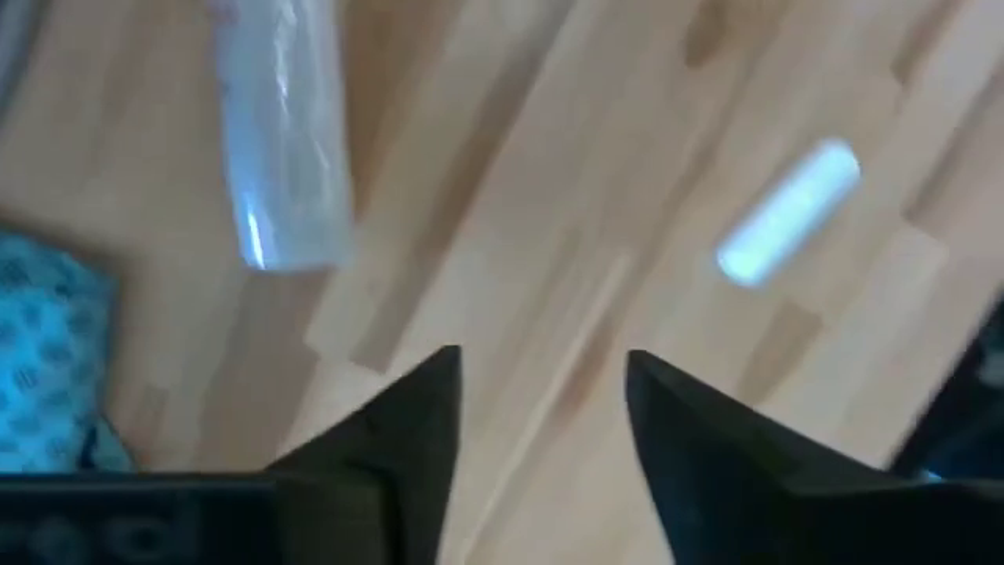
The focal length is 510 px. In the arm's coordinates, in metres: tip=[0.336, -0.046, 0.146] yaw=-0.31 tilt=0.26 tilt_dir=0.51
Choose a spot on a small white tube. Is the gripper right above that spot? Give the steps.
Small white tube: at (791, 212)
Going straight down, the gripper lands at: (472, 278)
Offset right in the image ≈ 0.161 m
Offset up in the image ≈ 0.032 m
Image right, in the arm's axes = (cos(yaw), sin(yaw)) = (cos(-0.31), sin(-0.31)) = (0.952, -0.305)
Image up, in the arm's axes = (-sin(yaw), cos(yaw)) = (0.305, 0.952)
Move = offset right × image right + offset up × image up = 0.161 × (0.952, -0.305) + 0.032 × (0.305, 0.952) = (0.163, -0.019) m
Goal = tip + move = (0.336, -0.046) + (0.163, -0.019) = (0.499, -0.065) m
Distance to move = √(0.163² + (-0.019)²) = 0.164 m
Lined up (within 0.02 m)? 0.164 ≥ 0.02, so no
